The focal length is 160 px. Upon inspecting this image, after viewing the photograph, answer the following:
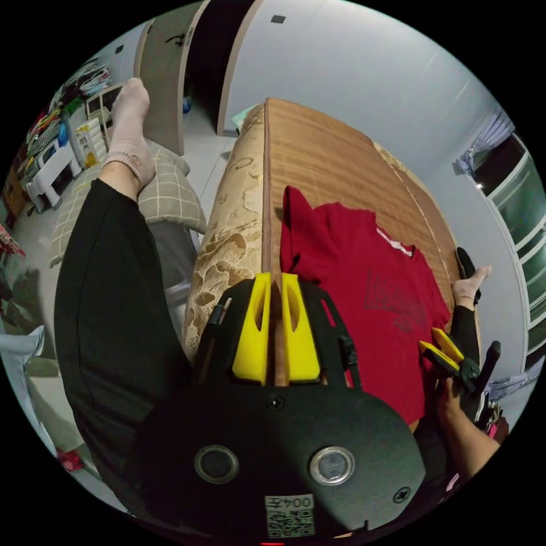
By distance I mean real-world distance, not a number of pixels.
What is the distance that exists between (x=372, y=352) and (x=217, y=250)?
1.001 feet

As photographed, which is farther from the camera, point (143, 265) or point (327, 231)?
point (327, 231)

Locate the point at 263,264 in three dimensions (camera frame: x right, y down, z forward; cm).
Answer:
(-1.6, -1.8, 21.7)

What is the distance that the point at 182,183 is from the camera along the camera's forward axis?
29.5 cm

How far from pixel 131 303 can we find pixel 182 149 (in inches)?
64.61

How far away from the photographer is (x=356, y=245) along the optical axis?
0.954 ft

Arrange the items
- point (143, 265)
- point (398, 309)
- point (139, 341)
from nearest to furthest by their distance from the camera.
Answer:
point (139, 341) < point (143, 265) < point (398, 309)

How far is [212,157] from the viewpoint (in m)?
1.151

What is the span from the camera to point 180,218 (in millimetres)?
281

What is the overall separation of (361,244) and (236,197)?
0.857 feet

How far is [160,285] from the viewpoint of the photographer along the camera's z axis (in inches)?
7.15

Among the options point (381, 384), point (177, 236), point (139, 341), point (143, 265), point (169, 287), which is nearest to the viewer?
point (139, 341)

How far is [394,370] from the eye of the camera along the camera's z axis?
0.742 ft

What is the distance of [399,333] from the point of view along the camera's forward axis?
0.849 feet

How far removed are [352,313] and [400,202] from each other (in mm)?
609

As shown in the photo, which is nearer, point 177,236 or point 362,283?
point 362,283

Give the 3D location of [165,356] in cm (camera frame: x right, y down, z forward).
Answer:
(-10.9, 7.8, 12.6)

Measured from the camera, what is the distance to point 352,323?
229 millimetres

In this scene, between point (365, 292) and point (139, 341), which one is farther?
point (365, 292)

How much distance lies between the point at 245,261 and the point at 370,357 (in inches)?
9.95

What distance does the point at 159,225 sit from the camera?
0.267m

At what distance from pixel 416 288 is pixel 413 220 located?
369mm

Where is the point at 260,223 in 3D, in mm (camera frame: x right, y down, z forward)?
(-22, -85, 242)
